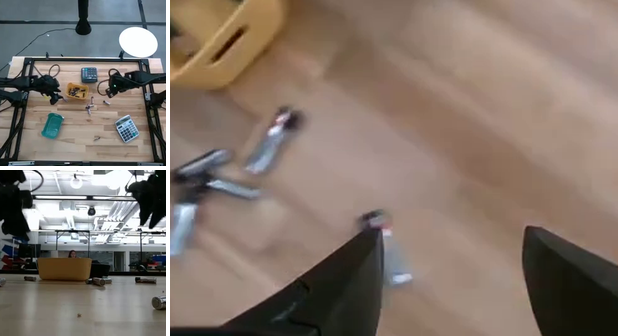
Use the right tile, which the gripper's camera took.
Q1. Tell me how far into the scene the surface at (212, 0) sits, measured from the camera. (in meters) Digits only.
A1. 0.294

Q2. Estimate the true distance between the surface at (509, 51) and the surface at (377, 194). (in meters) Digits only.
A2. 0.129

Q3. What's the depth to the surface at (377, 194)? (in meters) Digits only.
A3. 0.273

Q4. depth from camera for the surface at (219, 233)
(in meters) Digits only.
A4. 0.287

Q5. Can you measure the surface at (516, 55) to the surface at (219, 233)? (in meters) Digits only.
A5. 0.237

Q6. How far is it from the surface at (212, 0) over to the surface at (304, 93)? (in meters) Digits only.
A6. 0.095

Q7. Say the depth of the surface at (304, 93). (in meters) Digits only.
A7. 0.283

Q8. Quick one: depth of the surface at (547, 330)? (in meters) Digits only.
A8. 0.087

